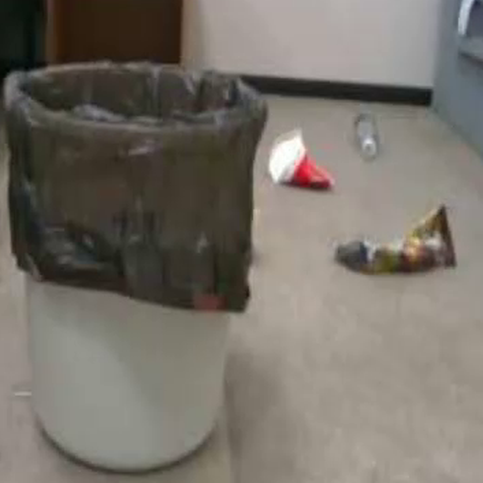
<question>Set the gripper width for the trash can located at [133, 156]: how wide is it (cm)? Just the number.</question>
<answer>19.9</answer>
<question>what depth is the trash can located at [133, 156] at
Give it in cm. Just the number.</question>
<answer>53.1</answer>
